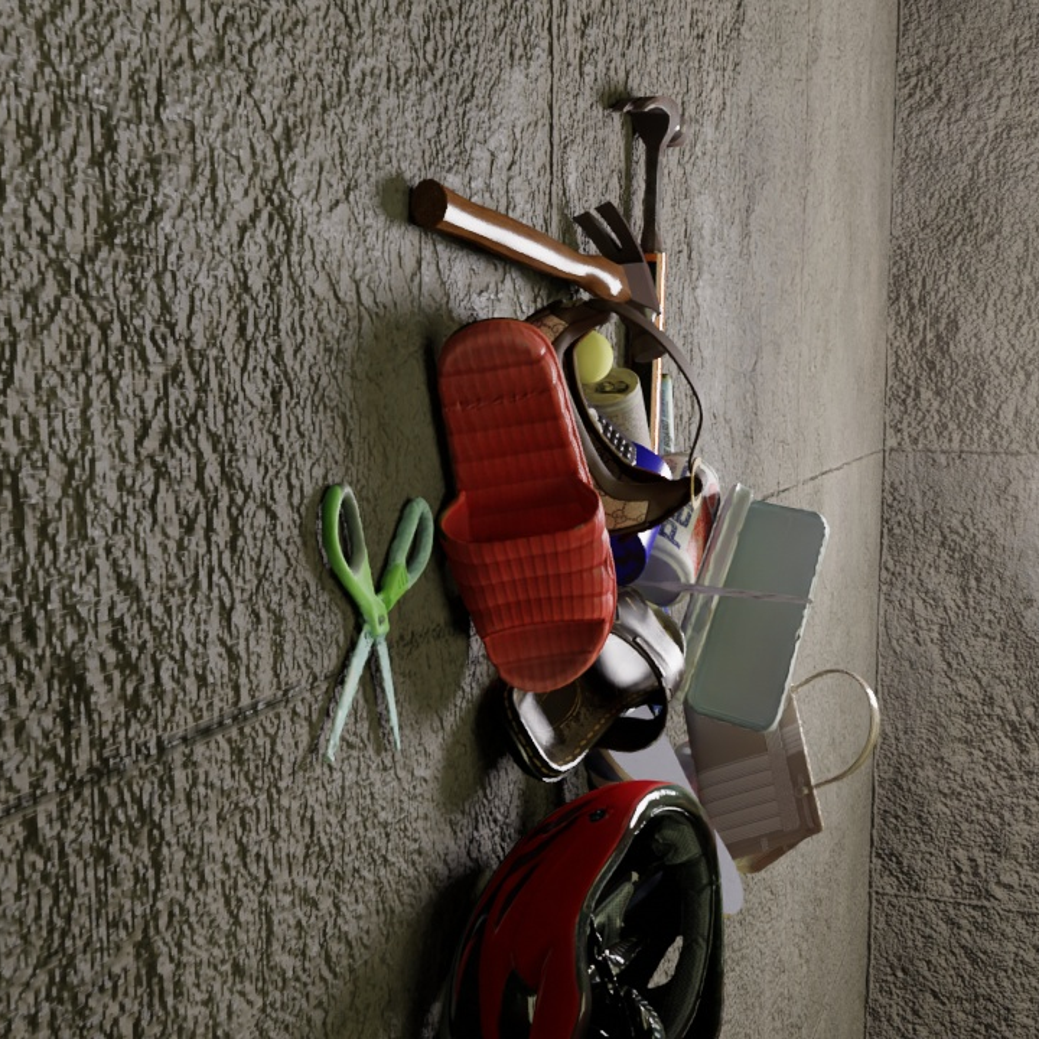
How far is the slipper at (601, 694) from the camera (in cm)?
98.3
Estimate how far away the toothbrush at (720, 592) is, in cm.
107.5
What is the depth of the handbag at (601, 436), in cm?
86.1
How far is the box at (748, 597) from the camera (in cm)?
116.8
